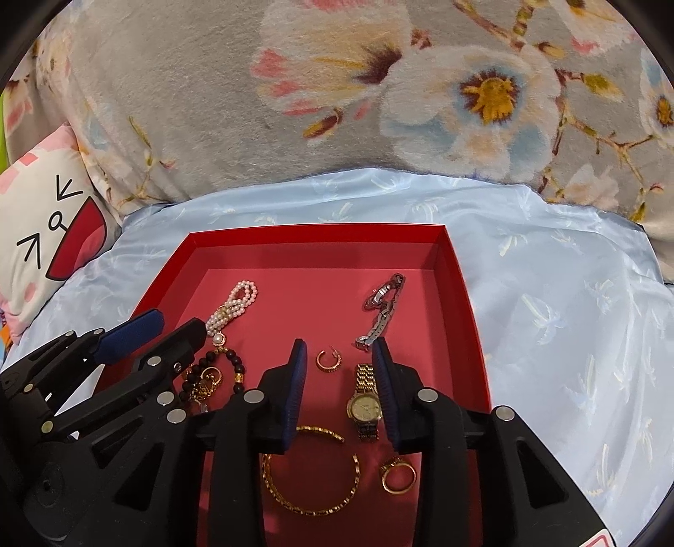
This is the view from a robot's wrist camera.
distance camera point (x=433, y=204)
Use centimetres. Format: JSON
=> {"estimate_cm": 24.1}
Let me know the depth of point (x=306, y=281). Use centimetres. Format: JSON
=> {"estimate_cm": 23.1}
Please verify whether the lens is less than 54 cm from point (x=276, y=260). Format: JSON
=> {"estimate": true}
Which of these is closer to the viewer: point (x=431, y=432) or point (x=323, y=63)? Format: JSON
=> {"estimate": "point (x=431, y=432)"}
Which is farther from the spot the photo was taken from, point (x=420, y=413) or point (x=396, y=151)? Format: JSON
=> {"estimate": "point (x=396, y=151)"}
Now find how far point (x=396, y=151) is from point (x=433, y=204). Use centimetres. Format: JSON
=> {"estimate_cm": 9.3}
